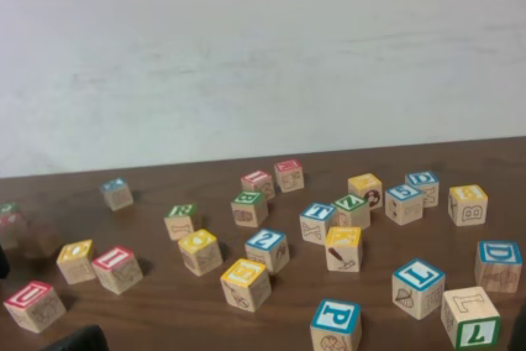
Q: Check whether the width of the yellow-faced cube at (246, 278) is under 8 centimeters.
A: Yep.
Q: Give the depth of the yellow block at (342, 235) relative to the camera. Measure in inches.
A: About 14.5 inches.
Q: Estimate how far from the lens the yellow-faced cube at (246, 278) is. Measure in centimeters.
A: About 33.6 centimeters.
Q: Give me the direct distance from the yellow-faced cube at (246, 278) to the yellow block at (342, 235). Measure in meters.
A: About 0.096 meters.
